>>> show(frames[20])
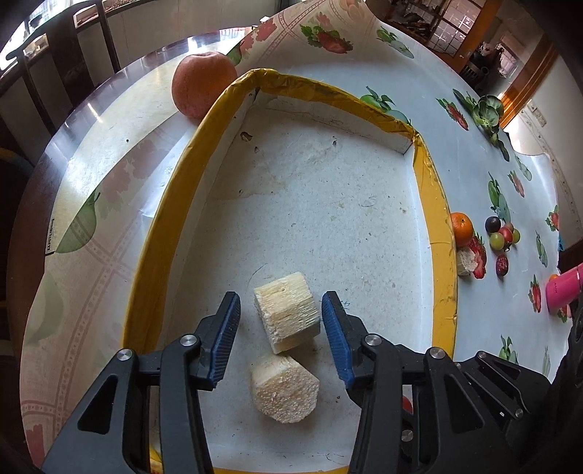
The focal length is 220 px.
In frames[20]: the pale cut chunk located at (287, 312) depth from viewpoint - 10.2 centimeters
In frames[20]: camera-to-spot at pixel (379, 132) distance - 20.3 centimeters
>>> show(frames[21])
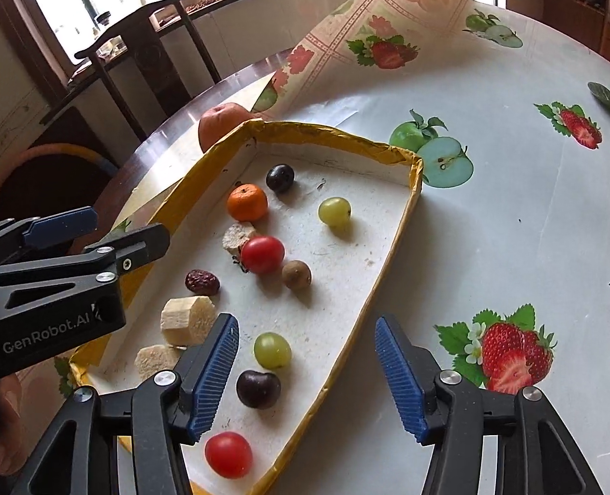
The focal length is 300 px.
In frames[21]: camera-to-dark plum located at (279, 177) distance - 26.5 centimeters
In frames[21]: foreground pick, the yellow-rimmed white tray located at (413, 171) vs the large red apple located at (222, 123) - The yellow-rimmed white tray
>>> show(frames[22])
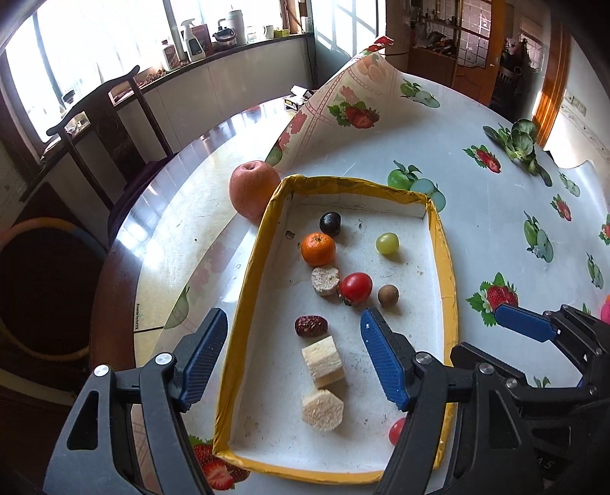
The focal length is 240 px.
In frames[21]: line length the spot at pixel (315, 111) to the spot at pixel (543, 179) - 26.2 centimeters
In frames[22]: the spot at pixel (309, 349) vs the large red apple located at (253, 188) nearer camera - The spot at pixel (309, 349)
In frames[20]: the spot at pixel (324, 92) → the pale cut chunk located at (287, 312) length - 19.7 centimeters
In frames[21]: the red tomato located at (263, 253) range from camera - 21.8 centimeters
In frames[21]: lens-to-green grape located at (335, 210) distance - 23.0 centimeters
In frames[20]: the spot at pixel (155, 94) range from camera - 24.7 centimeters
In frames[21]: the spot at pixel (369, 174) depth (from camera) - 26.1 centimeters
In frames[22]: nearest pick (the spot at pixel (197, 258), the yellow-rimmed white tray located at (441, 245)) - The yellow-rimmed white tray located at (441, 245)
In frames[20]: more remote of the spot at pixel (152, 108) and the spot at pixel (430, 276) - The spot at pixel (152, 108)
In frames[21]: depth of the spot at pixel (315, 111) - 32.9 centimeters
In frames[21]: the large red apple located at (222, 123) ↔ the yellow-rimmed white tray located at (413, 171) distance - 19.9 centimeters
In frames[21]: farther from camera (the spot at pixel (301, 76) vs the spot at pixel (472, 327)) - The spot at pixel (301, 76)
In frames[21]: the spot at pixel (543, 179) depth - 20.2 centimeters
